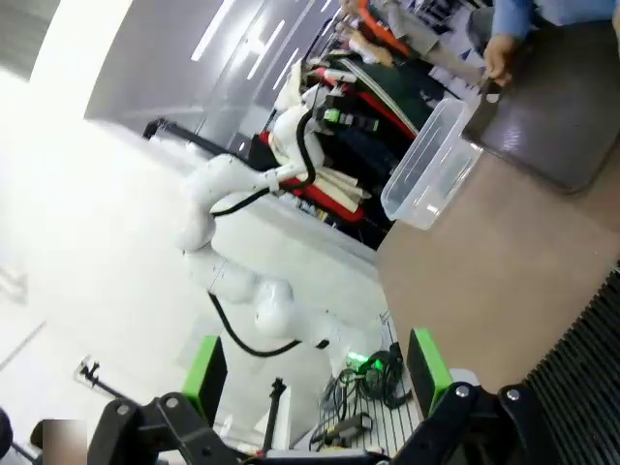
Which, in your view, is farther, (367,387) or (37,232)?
(37,232)

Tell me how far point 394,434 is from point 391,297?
1.095ft

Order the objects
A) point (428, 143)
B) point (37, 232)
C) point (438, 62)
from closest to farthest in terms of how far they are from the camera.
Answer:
point (428, 143), point (37, 232), point (438, 62)

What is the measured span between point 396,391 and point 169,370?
2214 mm

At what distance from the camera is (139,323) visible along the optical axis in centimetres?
233.6

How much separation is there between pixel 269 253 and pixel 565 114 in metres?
1.79

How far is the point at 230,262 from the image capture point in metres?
0.97

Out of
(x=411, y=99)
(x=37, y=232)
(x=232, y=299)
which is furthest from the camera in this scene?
(x=37, y=232)

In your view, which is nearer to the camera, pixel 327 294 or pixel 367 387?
pixel 367 387

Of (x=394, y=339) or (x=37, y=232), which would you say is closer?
(x=394, y=339)

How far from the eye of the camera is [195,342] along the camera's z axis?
7.718 ft

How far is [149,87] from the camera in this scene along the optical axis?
243.8 cm

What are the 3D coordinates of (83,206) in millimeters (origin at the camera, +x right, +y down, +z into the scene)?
(-1540, -233, 2026)

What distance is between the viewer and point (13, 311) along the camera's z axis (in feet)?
7.52

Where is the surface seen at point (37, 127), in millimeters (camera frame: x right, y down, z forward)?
(-1904, -792, 1812)

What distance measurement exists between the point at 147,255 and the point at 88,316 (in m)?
0.89

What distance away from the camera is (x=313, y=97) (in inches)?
32.06

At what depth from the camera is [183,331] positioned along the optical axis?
2.33 meters

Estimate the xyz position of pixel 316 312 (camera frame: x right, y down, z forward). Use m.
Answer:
(0.017, 0.209, 1.014)

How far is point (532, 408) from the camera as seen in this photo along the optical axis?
8.5 cm

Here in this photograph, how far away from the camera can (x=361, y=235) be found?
2.49 m

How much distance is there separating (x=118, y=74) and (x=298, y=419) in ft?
9.40

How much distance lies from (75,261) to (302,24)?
216.03 inches
